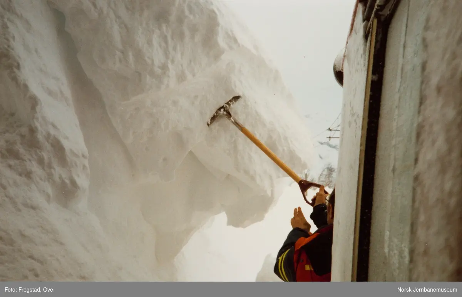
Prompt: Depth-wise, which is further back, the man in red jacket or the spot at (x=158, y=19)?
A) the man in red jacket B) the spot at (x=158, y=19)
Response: B

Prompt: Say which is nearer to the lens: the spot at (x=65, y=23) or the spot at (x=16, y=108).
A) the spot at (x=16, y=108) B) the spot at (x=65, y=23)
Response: A

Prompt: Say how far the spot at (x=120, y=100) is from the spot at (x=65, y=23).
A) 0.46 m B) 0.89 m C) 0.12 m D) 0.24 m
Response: B

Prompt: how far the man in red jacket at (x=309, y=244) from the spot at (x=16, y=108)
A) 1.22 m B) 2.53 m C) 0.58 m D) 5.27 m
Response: B

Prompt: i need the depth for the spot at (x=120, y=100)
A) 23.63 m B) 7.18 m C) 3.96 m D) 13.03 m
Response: C

